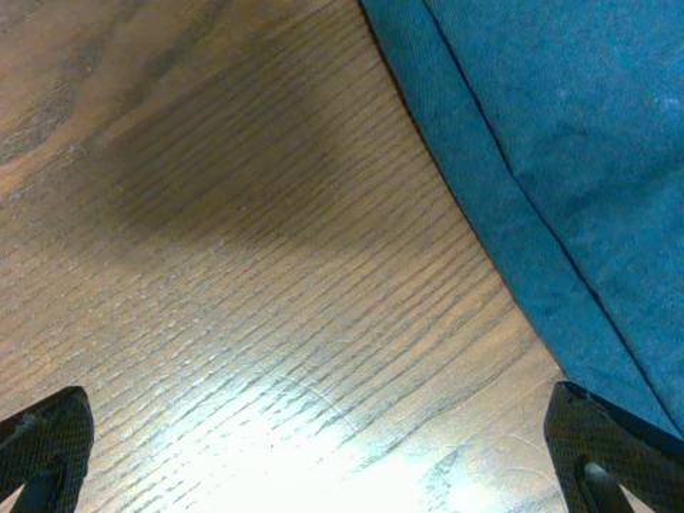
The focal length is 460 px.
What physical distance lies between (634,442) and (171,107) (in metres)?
0.171

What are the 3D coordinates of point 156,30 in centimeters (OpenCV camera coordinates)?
(-7.1, -8.6, 17.1)

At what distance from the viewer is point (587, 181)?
0.189m

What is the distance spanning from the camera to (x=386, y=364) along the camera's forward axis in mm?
188

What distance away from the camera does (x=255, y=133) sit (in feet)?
0.583

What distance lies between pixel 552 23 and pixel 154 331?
19.4cm

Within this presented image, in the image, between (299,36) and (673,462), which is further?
(299,36)

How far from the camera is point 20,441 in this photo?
0.232ft

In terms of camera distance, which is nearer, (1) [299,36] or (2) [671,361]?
(1) [299,36]

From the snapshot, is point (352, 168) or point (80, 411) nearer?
point (80, 411)

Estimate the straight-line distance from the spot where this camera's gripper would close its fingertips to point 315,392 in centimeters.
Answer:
9.2

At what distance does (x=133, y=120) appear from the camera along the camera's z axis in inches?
6.72

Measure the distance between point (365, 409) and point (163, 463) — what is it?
8.2 cm

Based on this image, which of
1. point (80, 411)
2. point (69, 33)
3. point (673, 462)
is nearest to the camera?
point (673, 462)

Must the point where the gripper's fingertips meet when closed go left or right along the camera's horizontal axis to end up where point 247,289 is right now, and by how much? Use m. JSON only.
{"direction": "left", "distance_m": 0.031}

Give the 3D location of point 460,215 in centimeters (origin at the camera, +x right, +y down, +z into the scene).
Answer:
(4.8, -1.7, 19.1)

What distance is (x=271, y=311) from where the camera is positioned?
0.592 ft

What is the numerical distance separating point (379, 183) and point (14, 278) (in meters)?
0.144

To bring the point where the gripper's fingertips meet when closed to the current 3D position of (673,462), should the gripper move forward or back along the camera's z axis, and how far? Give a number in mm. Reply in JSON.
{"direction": "back", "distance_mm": 29}

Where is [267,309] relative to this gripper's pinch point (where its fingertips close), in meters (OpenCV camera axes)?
(-0.024, -0.014, 0.086)

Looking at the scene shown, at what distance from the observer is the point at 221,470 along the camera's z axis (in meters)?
0.179

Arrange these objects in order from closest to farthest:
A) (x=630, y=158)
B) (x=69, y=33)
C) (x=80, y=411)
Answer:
(x=80, y=411), (x=69, y=33), (x=630, y=158)

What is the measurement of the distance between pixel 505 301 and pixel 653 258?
0.202 feet

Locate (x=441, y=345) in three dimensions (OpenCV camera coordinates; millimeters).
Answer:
(40, 36, 191)

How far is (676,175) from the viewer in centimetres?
19.1

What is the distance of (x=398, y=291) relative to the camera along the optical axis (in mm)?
188

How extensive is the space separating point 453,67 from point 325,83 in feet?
0.162
